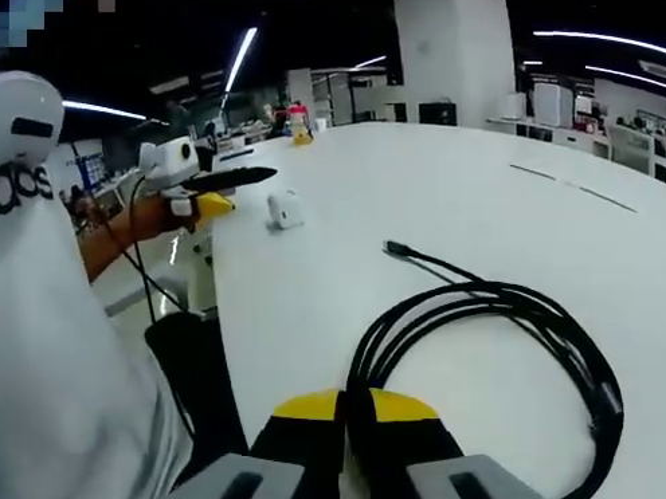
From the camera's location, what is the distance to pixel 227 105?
5.577 metres

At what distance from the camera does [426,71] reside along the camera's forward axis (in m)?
2.851

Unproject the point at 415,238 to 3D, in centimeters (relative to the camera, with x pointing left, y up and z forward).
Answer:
(-8.2, 1.2, 27.4)

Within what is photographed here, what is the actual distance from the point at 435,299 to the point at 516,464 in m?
0.125

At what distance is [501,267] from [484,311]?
0.067m

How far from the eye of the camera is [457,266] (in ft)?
0.722

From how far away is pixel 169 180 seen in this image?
336 mm

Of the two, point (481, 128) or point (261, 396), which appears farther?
point (481, 128)

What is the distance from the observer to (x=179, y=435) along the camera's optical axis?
0.230 metres

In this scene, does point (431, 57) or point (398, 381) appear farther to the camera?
point (431, 57)

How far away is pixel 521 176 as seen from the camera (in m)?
0.430

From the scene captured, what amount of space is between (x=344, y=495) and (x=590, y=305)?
0.688ft

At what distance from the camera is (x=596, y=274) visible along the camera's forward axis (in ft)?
0.556

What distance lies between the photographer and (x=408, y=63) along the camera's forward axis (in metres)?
3.026

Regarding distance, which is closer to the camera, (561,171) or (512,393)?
(512,393)

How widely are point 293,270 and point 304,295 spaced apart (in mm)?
43

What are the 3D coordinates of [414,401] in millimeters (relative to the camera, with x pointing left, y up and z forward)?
(-30, -57, 93)

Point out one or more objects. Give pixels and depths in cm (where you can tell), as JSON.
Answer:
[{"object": "white table", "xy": [471, 208], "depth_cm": 32.2}, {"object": "black cable", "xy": [500, 344]}]
